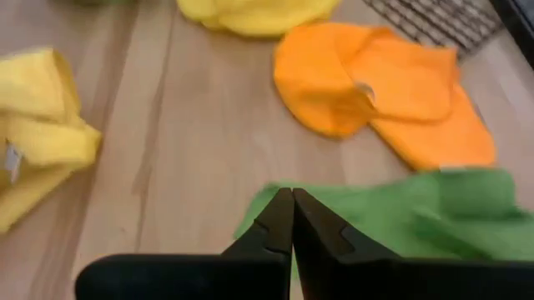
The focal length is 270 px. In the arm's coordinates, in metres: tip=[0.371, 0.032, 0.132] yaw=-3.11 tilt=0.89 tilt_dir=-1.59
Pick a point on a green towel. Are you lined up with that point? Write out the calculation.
Green towel: at (400, 217)
Where the gripper would land if it went straight down: (270, 254)
Gap right in the image ≈ 0.113 m
Gap up in the image ≈ 0.029 m
Image right, in the arm's axes = (cos(yaw), sin(yaw)) = (cos(-3.11), sin(-3.11)) = (-1.000, -0.032)
Image up, in the arm's axes = (-sin(yaw), cos(yaw)) = (0.032, -1.000)
Move = gap right · image right + gap up · image up = 0.113 · (-1.000, -0.032) + 0.029 · (0.032, -1.000) = (-0.112, -0.033) m
Goal = tip + move = (0.371, 0.032) + (-0.112, -0.033) = (0.259, -0.001) m
Length of the move = √((-0.112)² + (-0.033)²) = 0.117 m
Lined up (within 0.02 m)? 0.117 ≥ 0.02, so no
